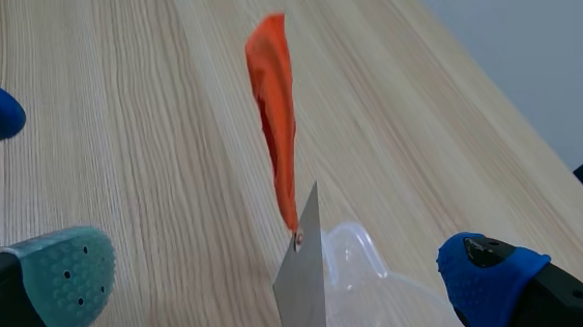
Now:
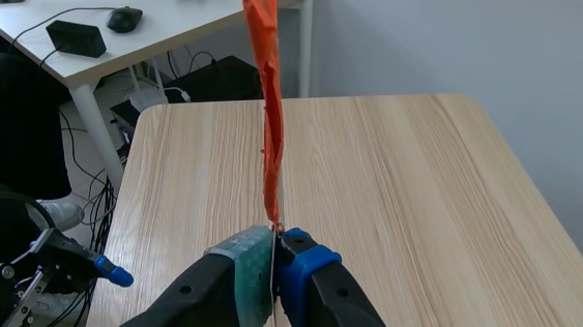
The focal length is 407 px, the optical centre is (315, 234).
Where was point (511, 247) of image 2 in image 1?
[497, 146]
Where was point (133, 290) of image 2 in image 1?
out of view
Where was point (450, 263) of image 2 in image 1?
[447, 160]
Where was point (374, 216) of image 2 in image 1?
[348, 104]
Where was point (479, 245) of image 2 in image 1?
[468, 142]
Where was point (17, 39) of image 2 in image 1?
out of view
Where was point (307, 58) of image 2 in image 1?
out of view
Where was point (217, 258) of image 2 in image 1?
on the gripper
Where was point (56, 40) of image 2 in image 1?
out of view
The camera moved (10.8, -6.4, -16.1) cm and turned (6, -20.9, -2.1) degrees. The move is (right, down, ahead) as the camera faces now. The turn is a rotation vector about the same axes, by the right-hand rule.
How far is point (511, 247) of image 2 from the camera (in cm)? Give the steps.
Same point in image 1: (497, 146)
Lens distortion: small
With the camera's turn undone = (497, 146) rotated by (-6, 20.9, 2.1) degrees = (719, 183)
Parallax in x = 719 - 511 = 208 px
Pixels from centre = 719 - 315 = 404 px
Depth = (focal length · move right - pixels from centre · move ahead) / parallax = (407 · 10.8 - 404 · (-16.1)) / 208 = (4395.6 - (-6504.4)) / 208 = 10900 / 208 = 52.4 cm
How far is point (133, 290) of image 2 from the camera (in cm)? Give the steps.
Same point in image 1: out of view, so can't triangulate
Depth by eye ≈ 46.6 cm
